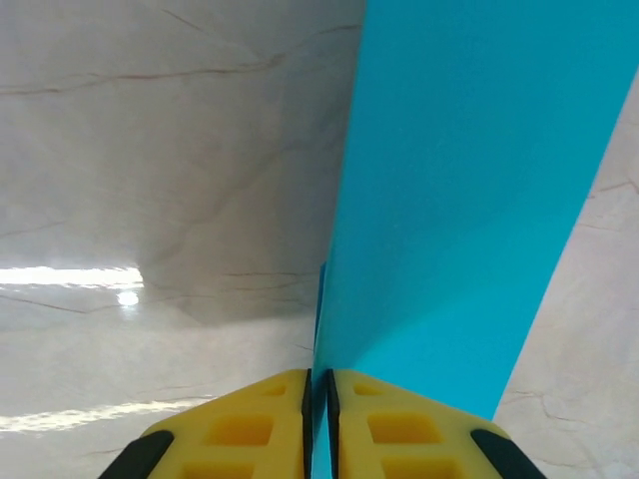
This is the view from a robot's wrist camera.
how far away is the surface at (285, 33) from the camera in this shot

Estimated at 8.0 cm.

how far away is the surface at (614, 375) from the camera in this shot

Estimated at 16.1 cm.

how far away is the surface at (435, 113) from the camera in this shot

Estimated at 9.2 cm.

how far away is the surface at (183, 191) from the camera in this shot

Estimated at 8.9 cm.

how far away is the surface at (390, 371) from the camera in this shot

Estimated at 12.0 cm.

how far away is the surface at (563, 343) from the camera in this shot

Estimated at 14.4 cm.

